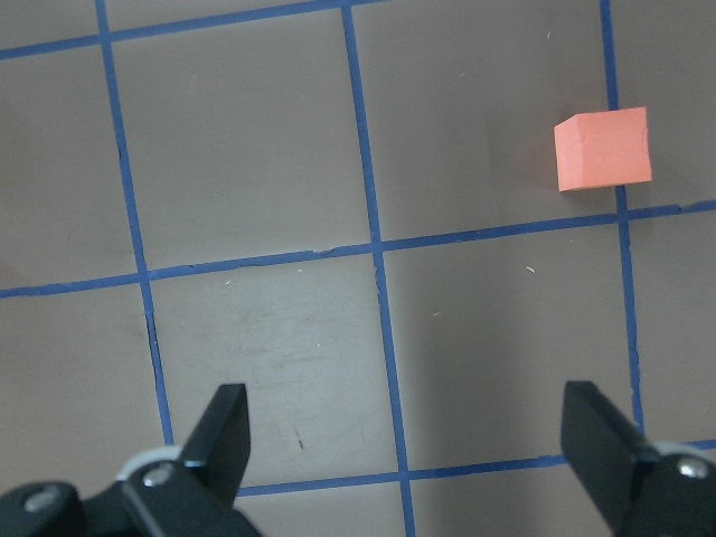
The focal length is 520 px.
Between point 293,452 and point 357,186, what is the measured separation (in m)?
0.283

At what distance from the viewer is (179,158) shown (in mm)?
522

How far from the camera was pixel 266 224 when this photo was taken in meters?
0.524

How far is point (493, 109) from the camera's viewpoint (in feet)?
1.654

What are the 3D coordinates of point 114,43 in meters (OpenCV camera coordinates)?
(-0.249, -0.221, 0.514)

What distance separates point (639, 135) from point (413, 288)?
0.241m

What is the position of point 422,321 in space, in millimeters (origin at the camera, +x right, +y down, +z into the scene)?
(55, 55, 526)

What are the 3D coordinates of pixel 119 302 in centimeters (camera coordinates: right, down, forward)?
(-25.5, 3.7, 53.8)

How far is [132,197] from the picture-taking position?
0.528m

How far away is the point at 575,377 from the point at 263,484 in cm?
34.1

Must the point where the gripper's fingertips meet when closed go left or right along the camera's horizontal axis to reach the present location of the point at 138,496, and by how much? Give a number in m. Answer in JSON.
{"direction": "left", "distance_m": 0.052}

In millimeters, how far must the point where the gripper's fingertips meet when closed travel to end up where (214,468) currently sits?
64

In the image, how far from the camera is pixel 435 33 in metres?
0.500

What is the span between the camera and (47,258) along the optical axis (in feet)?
1.763

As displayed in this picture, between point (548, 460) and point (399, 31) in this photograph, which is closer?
point (399, 31)

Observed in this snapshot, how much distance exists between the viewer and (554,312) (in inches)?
20.44

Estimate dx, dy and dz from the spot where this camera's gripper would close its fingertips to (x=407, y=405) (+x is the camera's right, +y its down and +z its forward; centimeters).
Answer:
(3.0, 10.3, 37.6)

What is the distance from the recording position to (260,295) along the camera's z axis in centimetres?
53.1

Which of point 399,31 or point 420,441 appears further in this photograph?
point 420,441

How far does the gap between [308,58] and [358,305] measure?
0.247 m

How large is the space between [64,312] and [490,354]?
44.1cm

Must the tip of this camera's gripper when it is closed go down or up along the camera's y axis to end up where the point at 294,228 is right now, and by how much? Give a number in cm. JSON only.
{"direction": "up", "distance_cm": 7.7}

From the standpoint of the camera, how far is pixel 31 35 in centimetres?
51.7

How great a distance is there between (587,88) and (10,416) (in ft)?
2.231
